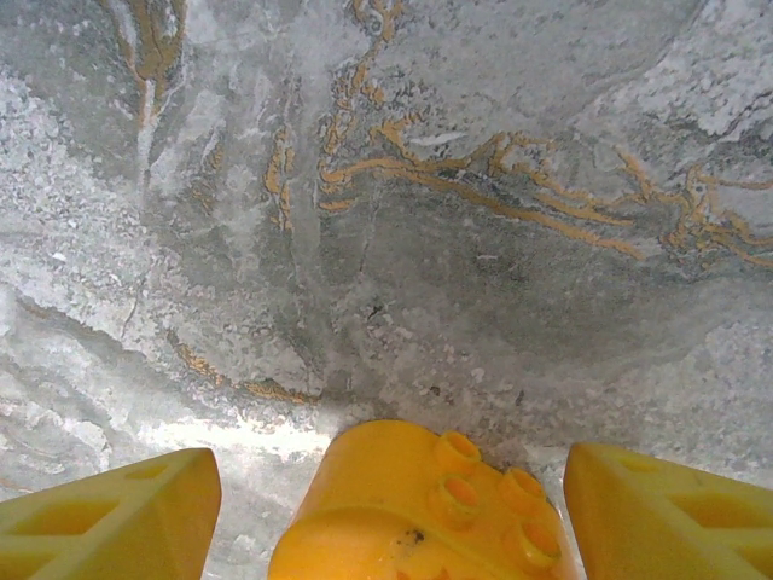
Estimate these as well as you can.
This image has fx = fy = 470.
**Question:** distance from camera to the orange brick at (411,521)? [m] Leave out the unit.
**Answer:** 0.079

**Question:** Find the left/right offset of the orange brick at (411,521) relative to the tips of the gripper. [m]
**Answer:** 0.003 right

